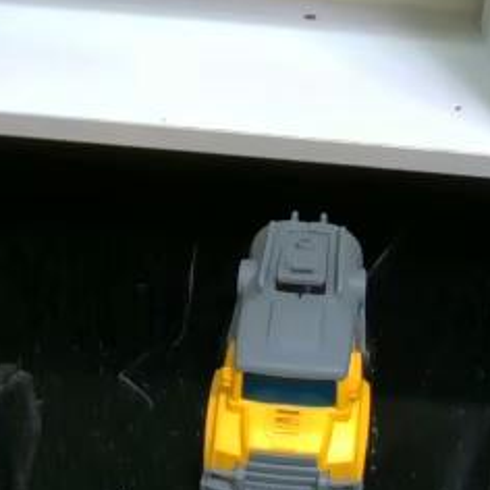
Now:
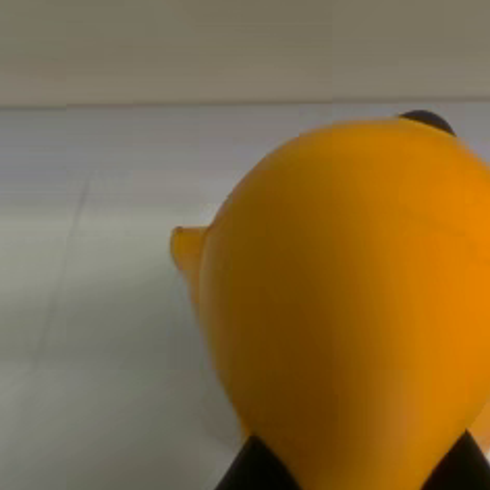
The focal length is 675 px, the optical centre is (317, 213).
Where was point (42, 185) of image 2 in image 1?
out of view
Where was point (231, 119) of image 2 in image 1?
out of view
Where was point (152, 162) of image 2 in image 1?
out of view
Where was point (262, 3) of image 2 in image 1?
out of view
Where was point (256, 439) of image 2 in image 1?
on the gripper
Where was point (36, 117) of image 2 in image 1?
out of view
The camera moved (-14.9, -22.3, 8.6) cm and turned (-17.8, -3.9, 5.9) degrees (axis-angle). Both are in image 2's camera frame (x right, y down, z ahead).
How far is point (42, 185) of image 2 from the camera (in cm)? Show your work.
In image 1: out of view, so can't triangulate
Depth by eye ≈ 28.5 cm
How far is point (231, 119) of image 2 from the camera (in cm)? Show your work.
In image 1: out of view, so can't triangulate
Depth by eye ≈ 30.3 cm
